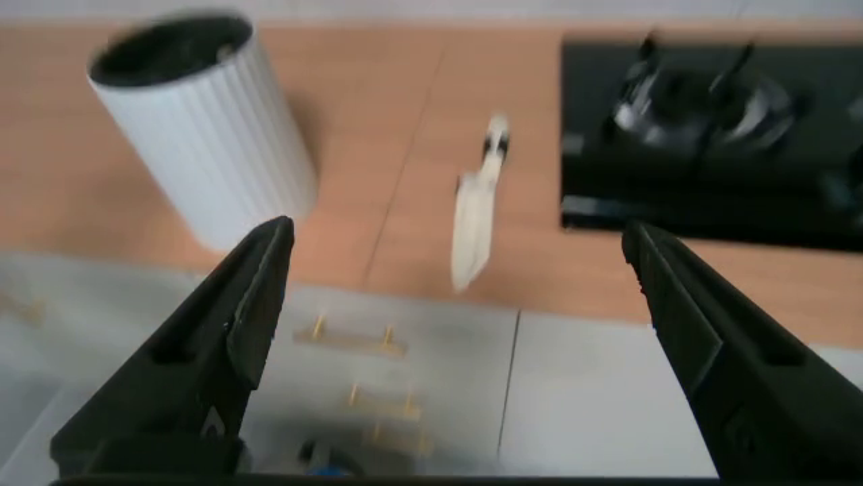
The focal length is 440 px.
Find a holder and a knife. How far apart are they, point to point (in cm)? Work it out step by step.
Holder: pixel (202, 122), depth ≈ 37.1 cm
Knife: pixel (475, 209), depth ≈ 44.4 cm
Gap across the image ≈ 24.9 cm
Depth gap = 44.4 − 37.1 = 7.3 cm
Total distance = √(gap across the image² + depth gap²) = √(24.9² + 7.3²) = 25.9 cm
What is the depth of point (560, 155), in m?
0.494
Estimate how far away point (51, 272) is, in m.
0.582
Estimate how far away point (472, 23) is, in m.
0.693
